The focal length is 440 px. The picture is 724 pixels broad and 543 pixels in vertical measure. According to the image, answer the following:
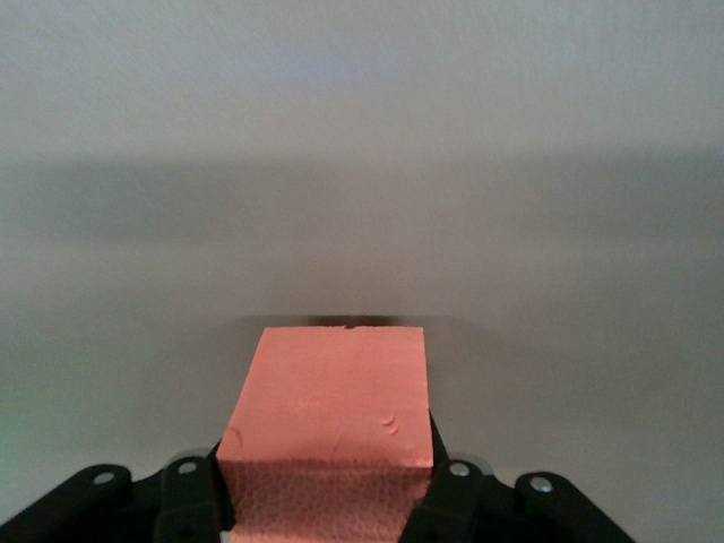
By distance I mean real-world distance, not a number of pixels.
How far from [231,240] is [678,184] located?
0.545ft

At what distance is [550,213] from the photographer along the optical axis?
0.528 ft

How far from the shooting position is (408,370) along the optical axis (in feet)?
0.475

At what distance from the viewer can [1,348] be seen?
20.1 cm

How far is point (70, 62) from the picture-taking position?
0.151m

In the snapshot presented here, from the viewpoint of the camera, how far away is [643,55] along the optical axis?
140 millimetres

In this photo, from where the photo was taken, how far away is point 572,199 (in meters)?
0.159

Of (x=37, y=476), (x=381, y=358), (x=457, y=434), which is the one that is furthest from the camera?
(x=37, y=476)

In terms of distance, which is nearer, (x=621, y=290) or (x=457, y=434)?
(x=621, y=290)

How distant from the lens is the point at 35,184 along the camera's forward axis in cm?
16.9

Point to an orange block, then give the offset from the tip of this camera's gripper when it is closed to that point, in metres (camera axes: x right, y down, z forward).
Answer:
[328,413], offset (0.000, -0.022, -0.037)

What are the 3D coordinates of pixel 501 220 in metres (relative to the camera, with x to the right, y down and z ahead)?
(0.051, -0.021, 0.163)

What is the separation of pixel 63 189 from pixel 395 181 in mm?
128

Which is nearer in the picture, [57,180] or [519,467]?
[57,180]

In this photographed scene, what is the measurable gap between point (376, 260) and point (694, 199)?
117mm

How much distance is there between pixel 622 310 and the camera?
0.175 metres

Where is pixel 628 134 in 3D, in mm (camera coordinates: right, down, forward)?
(90, -49, 149)

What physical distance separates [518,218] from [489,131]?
0.111 feet
